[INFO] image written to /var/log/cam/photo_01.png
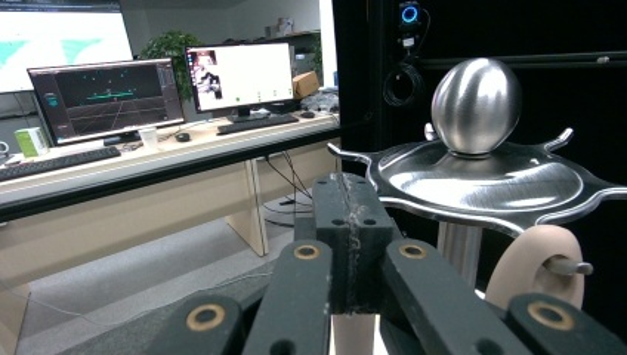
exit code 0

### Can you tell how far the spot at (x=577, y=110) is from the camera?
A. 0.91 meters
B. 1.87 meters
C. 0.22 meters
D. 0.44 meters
A

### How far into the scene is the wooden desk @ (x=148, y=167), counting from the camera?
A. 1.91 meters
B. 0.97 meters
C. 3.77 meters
B

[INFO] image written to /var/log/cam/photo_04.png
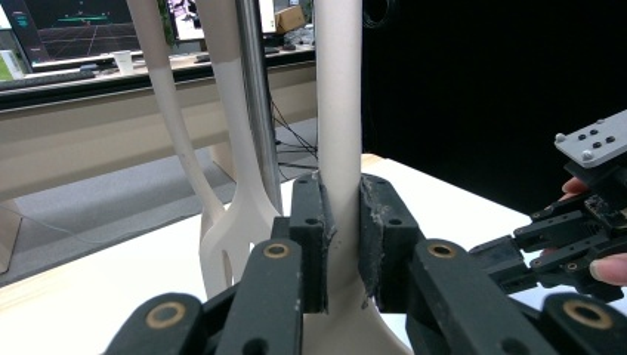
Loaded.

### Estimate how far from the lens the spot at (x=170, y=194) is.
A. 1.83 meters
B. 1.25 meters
A

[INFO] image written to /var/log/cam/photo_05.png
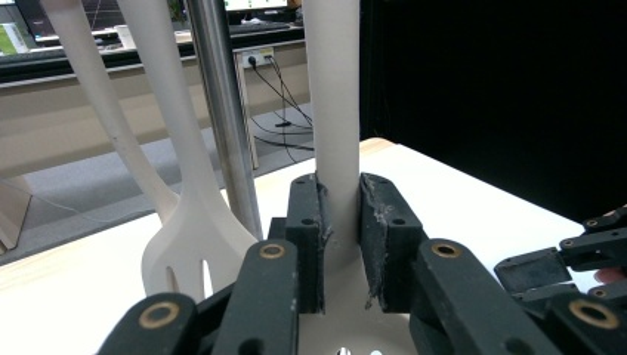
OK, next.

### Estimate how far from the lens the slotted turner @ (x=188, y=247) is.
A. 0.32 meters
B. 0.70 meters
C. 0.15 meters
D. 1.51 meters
C

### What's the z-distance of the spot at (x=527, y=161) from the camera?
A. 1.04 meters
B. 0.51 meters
A

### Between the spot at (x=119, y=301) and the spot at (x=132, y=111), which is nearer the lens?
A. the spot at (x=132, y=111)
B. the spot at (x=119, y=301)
B

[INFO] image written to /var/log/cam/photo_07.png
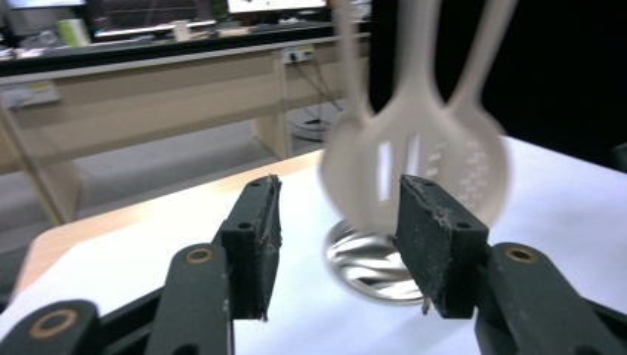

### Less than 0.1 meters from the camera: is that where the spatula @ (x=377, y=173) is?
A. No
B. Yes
A

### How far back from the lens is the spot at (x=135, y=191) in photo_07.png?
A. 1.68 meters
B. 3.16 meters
A

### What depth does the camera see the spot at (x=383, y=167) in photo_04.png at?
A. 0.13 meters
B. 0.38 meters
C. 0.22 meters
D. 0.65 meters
D

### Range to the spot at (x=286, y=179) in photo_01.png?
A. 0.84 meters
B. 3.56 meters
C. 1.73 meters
C

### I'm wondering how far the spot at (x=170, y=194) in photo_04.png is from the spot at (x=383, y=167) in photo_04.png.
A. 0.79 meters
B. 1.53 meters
B

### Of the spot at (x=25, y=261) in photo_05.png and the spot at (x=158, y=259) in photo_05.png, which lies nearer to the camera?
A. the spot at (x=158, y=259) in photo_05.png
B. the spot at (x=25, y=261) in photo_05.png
A

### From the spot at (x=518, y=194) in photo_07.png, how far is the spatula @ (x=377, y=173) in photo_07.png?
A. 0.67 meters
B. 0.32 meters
B

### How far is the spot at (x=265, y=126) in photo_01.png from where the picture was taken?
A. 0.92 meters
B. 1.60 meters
B

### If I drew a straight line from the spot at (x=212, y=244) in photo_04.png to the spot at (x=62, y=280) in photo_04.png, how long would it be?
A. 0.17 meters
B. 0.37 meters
B

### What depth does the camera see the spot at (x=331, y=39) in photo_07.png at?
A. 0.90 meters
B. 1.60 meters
B

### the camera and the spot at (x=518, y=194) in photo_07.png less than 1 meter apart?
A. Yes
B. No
A

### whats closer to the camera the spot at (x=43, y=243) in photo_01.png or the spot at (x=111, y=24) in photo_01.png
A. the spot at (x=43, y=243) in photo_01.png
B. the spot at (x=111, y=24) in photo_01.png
A

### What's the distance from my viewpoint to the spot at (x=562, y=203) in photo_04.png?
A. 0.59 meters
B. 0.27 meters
B

